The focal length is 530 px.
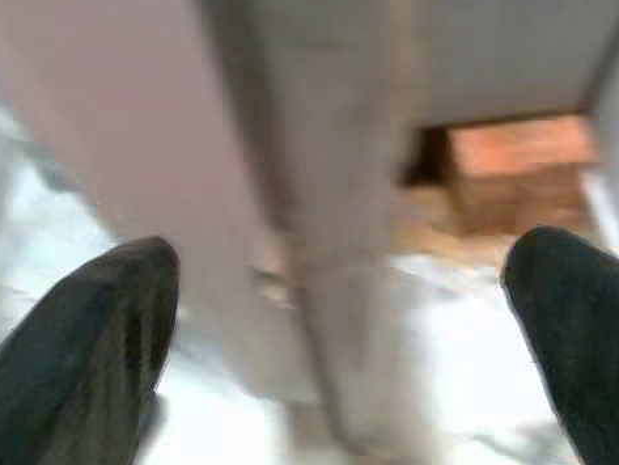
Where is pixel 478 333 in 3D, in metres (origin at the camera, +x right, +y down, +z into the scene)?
(0.262, 0.156, 0.822)

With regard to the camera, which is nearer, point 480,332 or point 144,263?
point 144,263

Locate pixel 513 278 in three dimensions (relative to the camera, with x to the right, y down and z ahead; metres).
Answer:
(0.039, 0.009, 0.102)

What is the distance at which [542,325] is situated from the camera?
0.296 ft

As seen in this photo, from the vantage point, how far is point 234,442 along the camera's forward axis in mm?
789

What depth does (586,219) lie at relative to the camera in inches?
33.61

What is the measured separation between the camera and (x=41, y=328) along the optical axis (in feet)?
0.217

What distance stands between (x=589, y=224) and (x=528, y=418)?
13.08 inches

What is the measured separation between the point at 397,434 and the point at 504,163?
0.431 m

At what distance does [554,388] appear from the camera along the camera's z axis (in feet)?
0.285

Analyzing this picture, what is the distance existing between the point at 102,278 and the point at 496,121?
2.680ft

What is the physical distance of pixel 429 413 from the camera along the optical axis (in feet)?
2.567

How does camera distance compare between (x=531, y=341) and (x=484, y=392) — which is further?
(x=484, y=392)

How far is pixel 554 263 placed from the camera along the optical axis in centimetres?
8.7

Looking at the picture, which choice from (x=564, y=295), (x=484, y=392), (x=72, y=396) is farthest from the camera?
(x=484, y=392)

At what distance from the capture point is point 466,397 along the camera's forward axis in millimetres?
784

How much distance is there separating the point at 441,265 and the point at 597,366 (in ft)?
2.698

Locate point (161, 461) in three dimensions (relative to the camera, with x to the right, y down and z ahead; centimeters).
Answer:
(-22.0, 34.1, 78.9)

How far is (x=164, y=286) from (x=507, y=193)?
0.786 m

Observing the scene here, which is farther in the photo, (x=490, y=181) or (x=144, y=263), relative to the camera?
(x=490, y=181)

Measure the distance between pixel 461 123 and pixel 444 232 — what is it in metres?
0.193

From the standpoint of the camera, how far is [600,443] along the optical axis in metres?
0.075

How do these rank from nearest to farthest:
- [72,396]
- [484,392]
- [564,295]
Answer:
[72,396], [564,295], [484,392]
